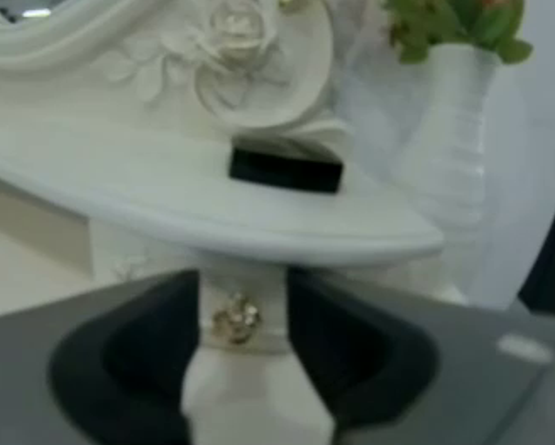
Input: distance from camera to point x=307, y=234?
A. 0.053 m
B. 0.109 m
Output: B. 0.109 m
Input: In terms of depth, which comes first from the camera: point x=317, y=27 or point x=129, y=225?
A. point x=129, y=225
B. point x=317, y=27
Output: A. point x=129, y=225
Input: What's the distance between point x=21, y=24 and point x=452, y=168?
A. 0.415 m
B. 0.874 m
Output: A. 0.415 m
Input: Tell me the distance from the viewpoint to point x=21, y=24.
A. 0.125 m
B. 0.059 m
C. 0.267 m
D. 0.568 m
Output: A. 0.125 m
